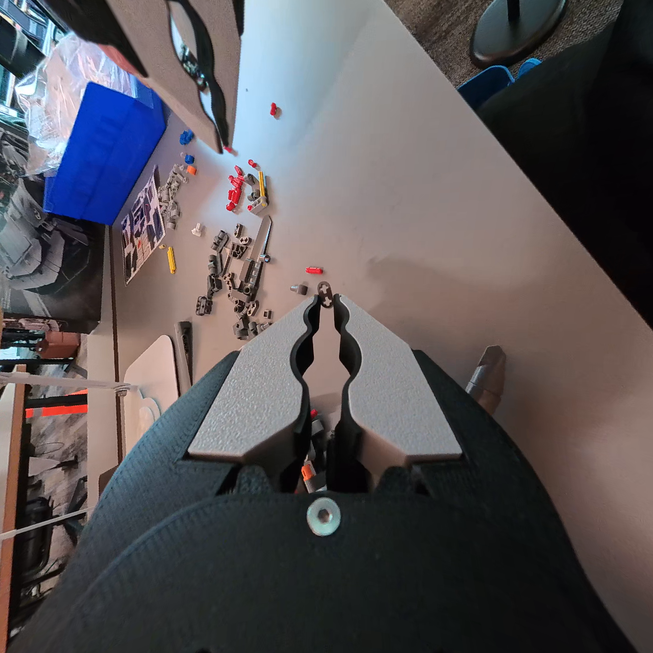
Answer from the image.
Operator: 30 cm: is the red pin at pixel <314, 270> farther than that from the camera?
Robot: No
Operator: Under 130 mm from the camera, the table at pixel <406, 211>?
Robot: No
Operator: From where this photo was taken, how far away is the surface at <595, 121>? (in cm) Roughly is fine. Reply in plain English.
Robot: The camera sees the surface at <595, 121> at a depth of 24 cm.
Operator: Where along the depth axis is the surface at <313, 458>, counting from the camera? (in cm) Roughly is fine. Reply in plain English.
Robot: The surface at <313, 458> is at a depth of 19 cm.
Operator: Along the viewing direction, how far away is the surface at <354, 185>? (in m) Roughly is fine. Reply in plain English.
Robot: The camera sees the surface at <354, 185> at a depth of 0.21 m.
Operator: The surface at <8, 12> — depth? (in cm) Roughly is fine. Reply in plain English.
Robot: From where the picture was taken, the surface at <8, 12> is about 332 cm away.
